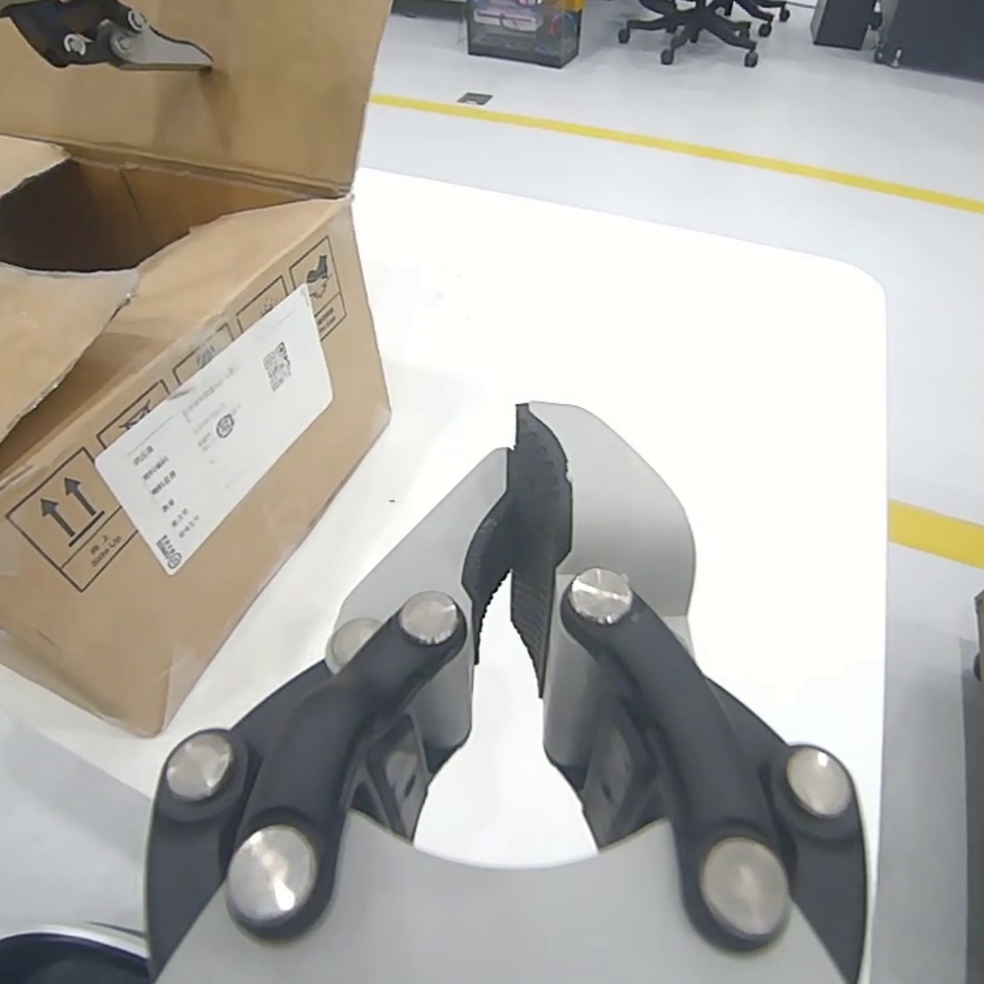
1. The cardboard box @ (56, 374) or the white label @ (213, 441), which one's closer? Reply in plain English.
The nearer to the camera, of the white label @ (213, 441) and the cardboard box @ (56, 374), is the cardboard box.
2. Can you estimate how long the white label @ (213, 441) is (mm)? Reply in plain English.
The maximum extent of the white label @ (213, 441) is roughly 124 mm.
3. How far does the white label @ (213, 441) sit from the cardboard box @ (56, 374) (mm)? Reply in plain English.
Straight-line distance, the cardboard box @ (56, 374) to the white label @ (213, 441): 77 mm.
